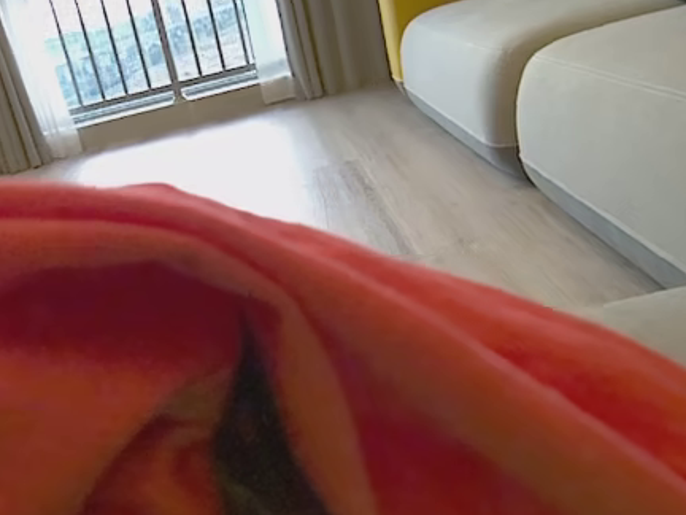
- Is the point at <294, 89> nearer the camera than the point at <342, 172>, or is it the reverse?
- the point at <342, 172>
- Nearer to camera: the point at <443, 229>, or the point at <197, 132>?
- the point at <443, 229>
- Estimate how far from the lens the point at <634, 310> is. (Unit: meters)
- 0.54 m
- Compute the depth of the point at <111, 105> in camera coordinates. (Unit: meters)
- 3.52 m
